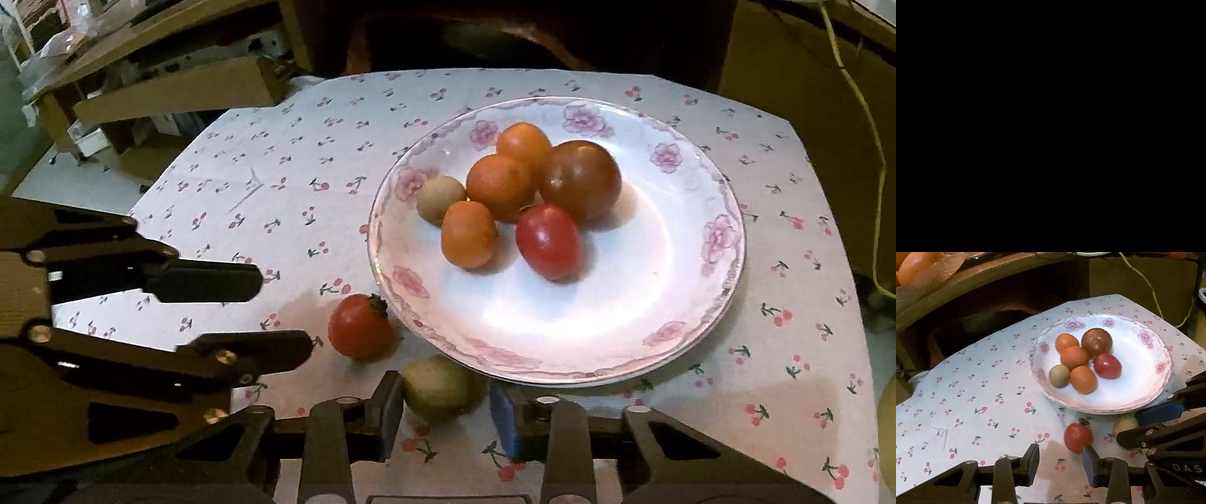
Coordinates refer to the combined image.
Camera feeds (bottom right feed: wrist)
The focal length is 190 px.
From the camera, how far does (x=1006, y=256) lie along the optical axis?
33.4cm

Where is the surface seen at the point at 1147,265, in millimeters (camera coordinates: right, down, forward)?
(231, -290, 382)

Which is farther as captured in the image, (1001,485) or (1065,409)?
(1065,409)

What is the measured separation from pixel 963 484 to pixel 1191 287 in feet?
2.449

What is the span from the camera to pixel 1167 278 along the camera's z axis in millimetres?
423

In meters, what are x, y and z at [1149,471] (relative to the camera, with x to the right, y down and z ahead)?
(0.049, 0.046, 0.080)

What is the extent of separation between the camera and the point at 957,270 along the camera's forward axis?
1.118 feet

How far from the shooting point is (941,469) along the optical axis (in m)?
0.188

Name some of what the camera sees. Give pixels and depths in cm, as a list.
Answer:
- loose red tomato (1078,436): 17.4 cm
- dark red-brown tomato (1096,342): 23.6 cm
- wooden shelf (928,293): 24.6 cm
- cherry-print cloth (960,405): 25.1 cm
- greenish kiwi (1125,425): 17.3 cm
- flowered white plate (1142,379): 22.5 cm

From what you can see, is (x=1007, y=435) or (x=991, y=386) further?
(x=991, y=386)

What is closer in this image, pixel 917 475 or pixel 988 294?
pixel 917 475

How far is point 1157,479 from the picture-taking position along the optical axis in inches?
2.71

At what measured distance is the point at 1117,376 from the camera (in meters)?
0.228

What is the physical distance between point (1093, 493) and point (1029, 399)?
0.443ft

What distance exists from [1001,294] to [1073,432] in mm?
339

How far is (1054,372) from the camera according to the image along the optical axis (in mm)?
222

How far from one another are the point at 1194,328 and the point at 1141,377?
22.00 inches

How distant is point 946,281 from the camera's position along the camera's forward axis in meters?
0.275
